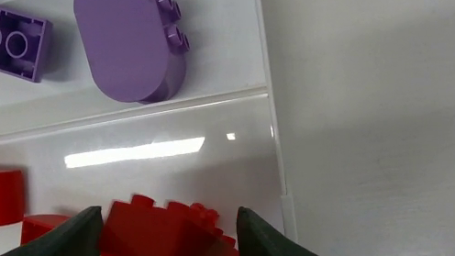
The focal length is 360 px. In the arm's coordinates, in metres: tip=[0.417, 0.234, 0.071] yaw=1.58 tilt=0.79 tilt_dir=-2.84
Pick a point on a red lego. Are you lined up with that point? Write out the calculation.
Red lego: at (174, 242)
Going straight down, the gripper lands at: (168, 217)
Offset right in the picture: about 0.008 m
Offset up in the picture: about -0.005 m
Picture right, in the arm's axes = (cos(yaw), sin(yaw)) = (cos(1.58), sin(1.58)) = (-0.009, 1.000)
Picture up, in the arm's axes = (-sin(yaw), cos(yaw)) = (-1.000, -0.009)
Move = offset right * picture right + offset up * picture up = 0.008 * (-0.009, 1.000) + (-0.005) * (-1.000, -0.009) = (0.005, 0.008) m
New position = tip + move = (0.417, 0.234) + (0.005, 0.008) = (0.422, 0.242) m
Distance to move = sqrt(0.005^2 + 0.008^2) = 0.009 m
Lined up (within 0.02 m)? 0.009 < 0.02, so yes
